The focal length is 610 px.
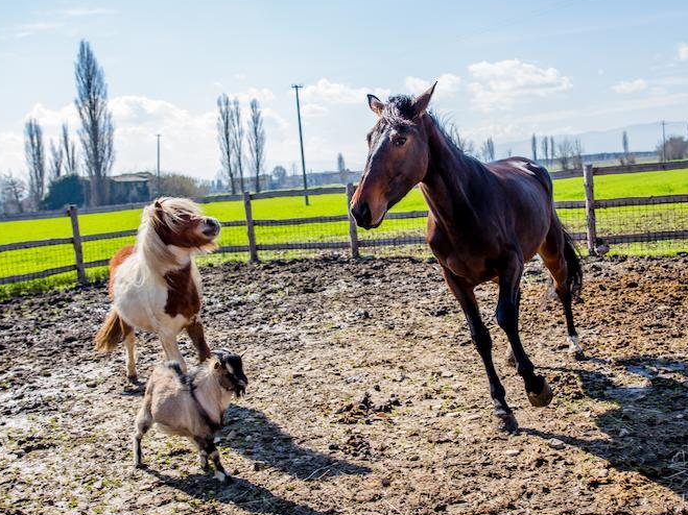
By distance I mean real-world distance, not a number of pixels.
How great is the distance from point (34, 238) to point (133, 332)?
948 inches

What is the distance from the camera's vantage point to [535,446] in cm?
384

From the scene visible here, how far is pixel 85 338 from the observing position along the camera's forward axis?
8290 millimetres

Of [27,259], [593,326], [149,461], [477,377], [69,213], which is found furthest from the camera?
[27,259]

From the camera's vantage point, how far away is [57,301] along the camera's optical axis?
10.9 metres

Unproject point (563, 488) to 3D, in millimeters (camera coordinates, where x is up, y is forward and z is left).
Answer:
(-1266, 3321, -1205)

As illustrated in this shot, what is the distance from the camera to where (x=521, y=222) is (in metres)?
4.81

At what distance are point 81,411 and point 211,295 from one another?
4984mm

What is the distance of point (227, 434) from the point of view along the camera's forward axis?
476cm

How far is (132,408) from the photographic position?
218 inches

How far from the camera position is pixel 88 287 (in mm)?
12408

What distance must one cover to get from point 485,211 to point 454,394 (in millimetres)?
1564

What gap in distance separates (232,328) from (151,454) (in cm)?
359

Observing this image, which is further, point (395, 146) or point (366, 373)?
point (366, 373)

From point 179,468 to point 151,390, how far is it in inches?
22.0

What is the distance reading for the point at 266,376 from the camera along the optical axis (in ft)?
19.7

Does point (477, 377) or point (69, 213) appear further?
point (69, 213)

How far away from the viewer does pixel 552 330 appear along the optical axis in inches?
250

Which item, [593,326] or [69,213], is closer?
[593,326]

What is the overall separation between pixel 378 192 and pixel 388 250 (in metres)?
10.1

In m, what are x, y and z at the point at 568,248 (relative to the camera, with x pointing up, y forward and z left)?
(0.09, 5.95, -2.25)

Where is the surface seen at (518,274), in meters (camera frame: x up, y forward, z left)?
(-0.12, 4.32, -1.26)

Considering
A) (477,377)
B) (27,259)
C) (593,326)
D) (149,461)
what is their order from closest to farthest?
(149,461) → (477,377) → (593,326) → (27,259)
